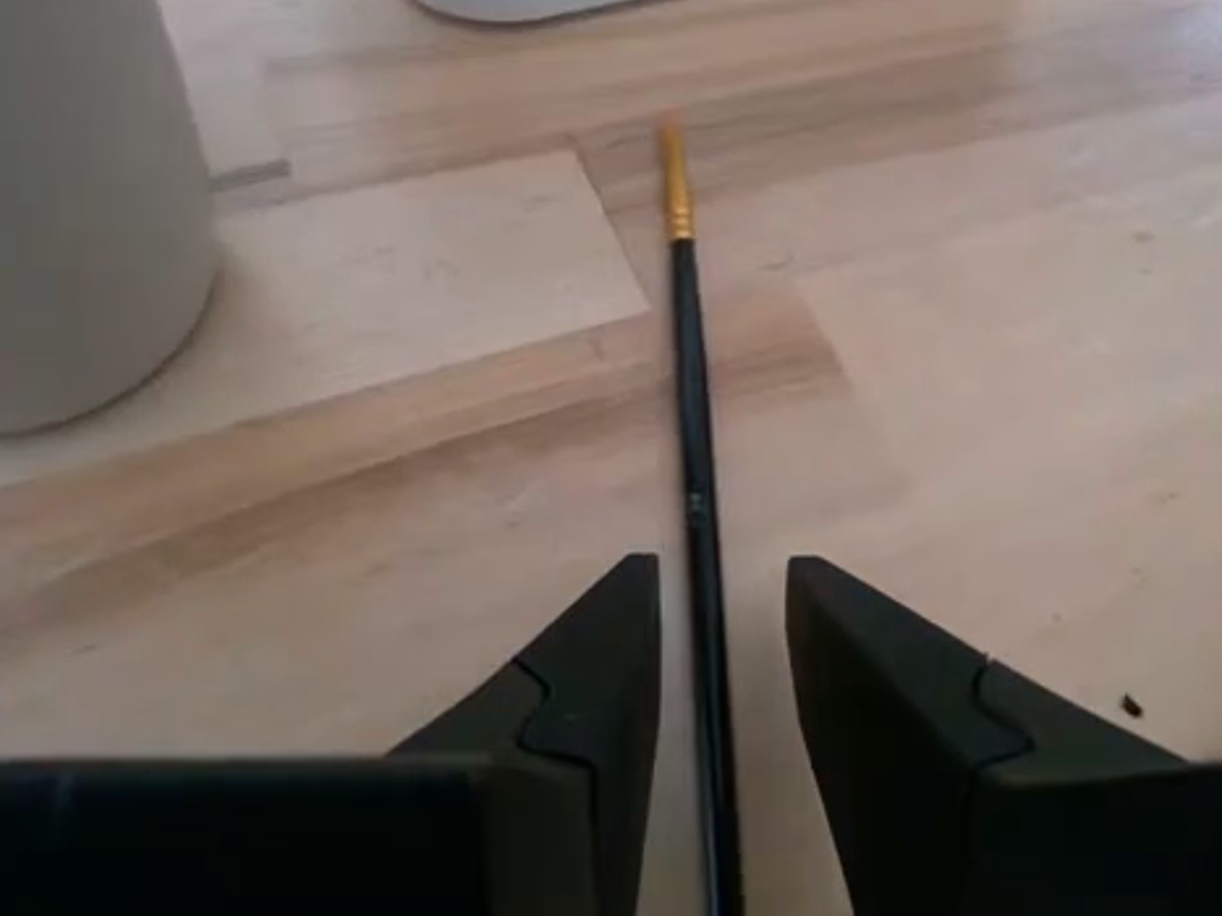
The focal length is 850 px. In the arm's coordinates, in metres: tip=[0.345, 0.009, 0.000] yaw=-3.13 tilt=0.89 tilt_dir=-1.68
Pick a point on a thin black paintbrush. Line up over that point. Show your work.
Thin black paintbrush: pixel (715, 747)
Where the gripper would land: (716, 621)
Gap right in the image ≈ 0.000 m
Gap up in the image ≈ -0.017 m
Image right, in the arm's axes = (cos(yaw), sin(yaw)) = (cos(-3.13), sin(-3.13)) = (-1.000, -0.012)
Image up, in the arm's axes = (-sin(yaw), cos(yaw)) = (0.012, -1.000)
Move = gap right * image right + gap up * image up = 0.000 * (-1.000, -0.012) + (-0.017) * (0.012, -1.000) = (0.000, 0.017) m
Target = tip + move = (0.345, 0.009) + (0.000, 0.017) = (0.345, 0.026) m
Distance to move = sqrt(0.000^2 + 0.017^2) = 0.017 m
Lined up before the move (within 0.02 m)? 0.017 < 0.02, so yes
